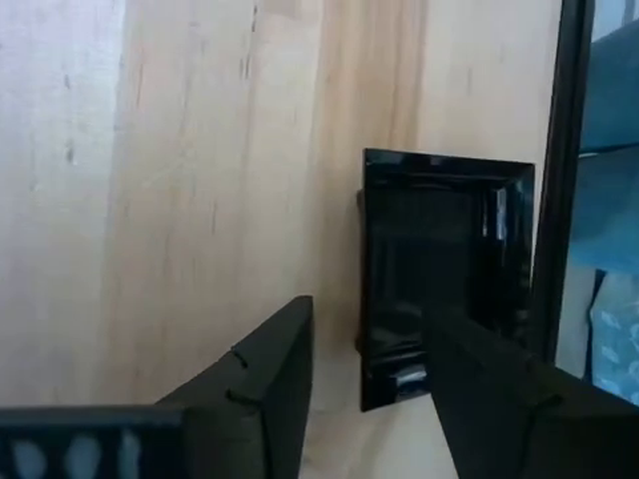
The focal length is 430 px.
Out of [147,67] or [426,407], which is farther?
[426,407]

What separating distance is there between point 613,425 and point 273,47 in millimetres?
96

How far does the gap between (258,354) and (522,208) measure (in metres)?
0.085

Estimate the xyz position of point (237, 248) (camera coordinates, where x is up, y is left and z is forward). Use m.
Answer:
(-0.002, 0.019, 0.101)

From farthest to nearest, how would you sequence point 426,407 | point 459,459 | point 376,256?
point 426,407 > point 376,256 > point 459,459

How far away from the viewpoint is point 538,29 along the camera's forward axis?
5.87 inches

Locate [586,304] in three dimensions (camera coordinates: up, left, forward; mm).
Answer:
(-264, -1091, 1724)

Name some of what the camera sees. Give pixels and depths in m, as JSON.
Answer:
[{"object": "square plate", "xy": [445, 273], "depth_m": 0.116}]

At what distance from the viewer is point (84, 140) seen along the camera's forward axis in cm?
8.4

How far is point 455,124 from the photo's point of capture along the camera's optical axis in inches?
5.24

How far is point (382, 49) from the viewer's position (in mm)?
117

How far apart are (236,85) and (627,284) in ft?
6.591

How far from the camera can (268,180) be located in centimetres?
10.4

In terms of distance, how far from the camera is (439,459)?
0.465 feet

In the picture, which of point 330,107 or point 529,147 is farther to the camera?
point 529,147

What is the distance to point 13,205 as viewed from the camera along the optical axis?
0.260ft

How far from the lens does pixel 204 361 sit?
0.326 feet
